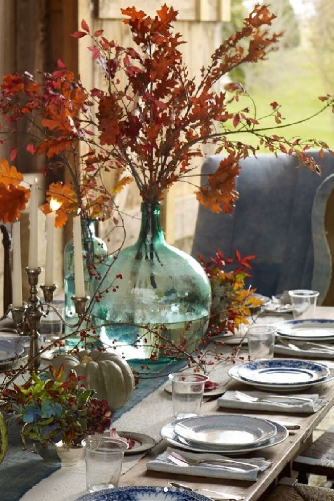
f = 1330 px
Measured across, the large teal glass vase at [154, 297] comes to 0.3 m.
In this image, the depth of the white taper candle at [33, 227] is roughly 3.4 m.
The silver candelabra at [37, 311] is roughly 0.2 m across.
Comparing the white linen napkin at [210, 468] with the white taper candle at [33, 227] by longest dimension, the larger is the white linen napkin.
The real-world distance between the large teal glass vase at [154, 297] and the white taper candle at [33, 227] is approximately 0.4 m.
